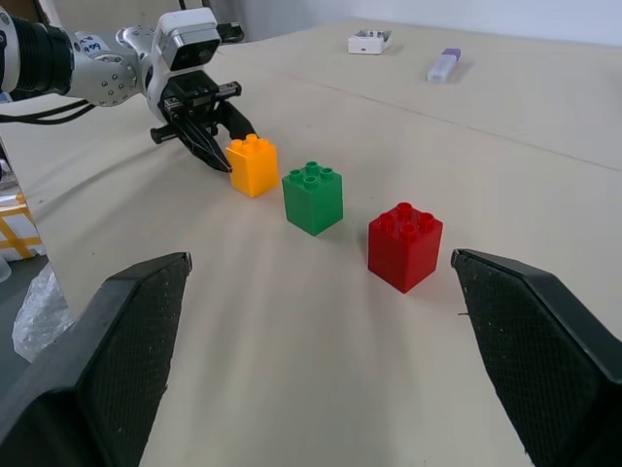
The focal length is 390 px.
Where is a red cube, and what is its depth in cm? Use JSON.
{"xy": [404, 235], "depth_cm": 21.3}
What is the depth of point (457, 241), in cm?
26.5
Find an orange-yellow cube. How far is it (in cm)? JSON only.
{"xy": [251, 156], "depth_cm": 30.9}
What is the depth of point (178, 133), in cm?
36.1
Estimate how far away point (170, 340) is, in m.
0.088
